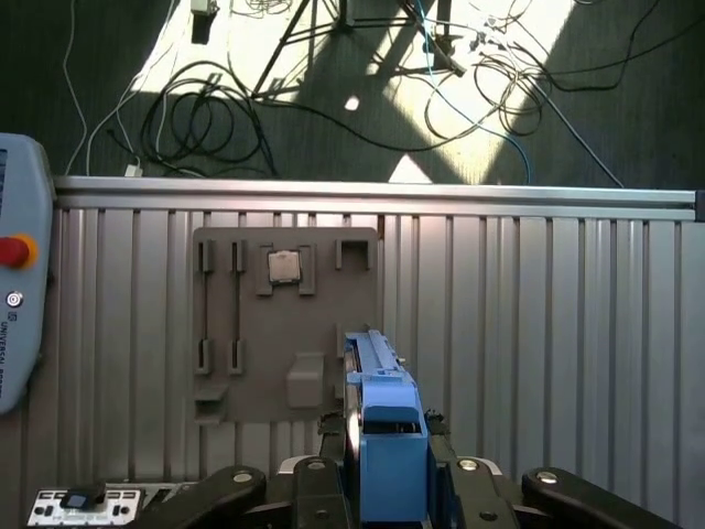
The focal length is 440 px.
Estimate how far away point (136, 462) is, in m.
0.490
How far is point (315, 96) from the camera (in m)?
1.334
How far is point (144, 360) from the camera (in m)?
0.491
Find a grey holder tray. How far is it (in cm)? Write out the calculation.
Location: (280, 292)
Endpoints: (285, 228), (285, 420)
Size in pixels = 420 - 228 = 192 px
True size ≈ 21.6 cm
Distance from the camera = focal length · true size / size in pixels = 440 · 21.6 / 192 = 49.5 cm
